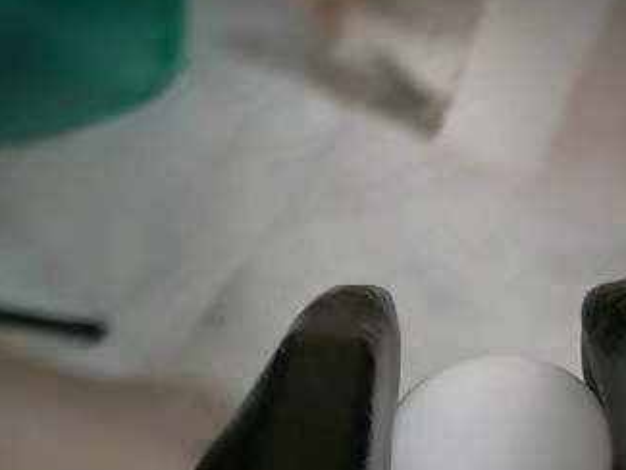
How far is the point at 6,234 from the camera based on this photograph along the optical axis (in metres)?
0.949

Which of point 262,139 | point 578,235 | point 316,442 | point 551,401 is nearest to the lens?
point 316,442

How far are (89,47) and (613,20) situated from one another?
53.6 centimetres

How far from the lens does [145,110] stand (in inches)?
36.22

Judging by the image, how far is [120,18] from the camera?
33.83 inches

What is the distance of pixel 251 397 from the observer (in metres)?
0.079

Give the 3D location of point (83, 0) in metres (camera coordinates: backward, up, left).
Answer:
(-0.831, 0.234, 0.226)

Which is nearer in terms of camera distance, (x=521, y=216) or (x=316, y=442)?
(x=316, y=442)

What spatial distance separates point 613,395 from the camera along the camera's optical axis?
87 mm

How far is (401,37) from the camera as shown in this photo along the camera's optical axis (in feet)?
2.702

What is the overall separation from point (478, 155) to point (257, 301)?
0.890ft

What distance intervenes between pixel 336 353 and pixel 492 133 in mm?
718

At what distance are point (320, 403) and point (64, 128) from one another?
920mm

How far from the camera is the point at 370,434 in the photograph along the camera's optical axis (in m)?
0.072

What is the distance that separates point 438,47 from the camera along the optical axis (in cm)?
80.8

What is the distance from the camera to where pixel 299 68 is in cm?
85.8

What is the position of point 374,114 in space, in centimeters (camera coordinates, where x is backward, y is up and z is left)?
(-81.5, 12.5, -6.5)

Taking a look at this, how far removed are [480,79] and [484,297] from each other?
0.226 meters

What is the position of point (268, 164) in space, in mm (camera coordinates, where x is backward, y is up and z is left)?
(-848, 75, 45)

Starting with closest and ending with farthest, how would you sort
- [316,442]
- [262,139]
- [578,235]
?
[316,442] → [578,235] → [262,139]

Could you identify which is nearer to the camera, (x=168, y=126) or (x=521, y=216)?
(x=521, y=216)

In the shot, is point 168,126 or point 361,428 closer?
point 361,428

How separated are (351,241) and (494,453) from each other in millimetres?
710
